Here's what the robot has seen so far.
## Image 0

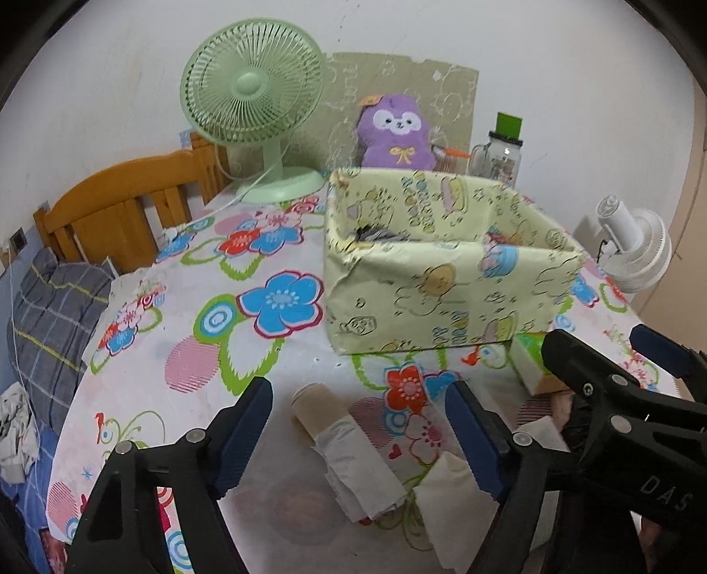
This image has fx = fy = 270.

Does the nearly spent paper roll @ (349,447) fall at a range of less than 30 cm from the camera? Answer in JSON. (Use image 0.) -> {"estimate": true}
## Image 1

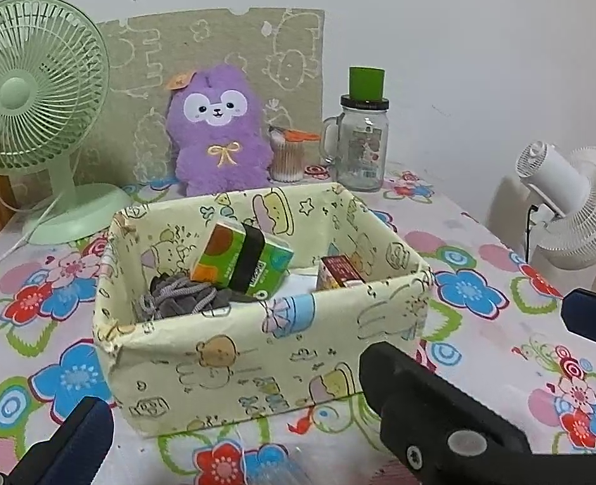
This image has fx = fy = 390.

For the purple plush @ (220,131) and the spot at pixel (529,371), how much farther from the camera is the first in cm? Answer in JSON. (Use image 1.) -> {"estimate_cm": 24.0}
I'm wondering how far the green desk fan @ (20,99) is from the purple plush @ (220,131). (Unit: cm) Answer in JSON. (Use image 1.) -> {"estimate_cm": 27.0}
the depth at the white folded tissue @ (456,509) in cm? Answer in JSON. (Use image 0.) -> {"estimate_cm": 9.4}
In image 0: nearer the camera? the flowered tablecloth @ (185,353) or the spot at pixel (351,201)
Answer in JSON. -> {"estimate": "flowered tablecloth @ (185,353)"}
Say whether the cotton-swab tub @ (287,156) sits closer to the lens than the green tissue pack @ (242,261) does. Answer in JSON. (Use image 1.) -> {"estimate": false}
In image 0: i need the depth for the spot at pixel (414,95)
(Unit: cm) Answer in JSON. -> {"estimate_cm": 47.6}
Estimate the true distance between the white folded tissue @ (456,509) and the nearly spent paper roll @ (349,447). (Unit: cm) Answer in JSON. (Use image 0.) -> {"estimate_cm": 7.2}
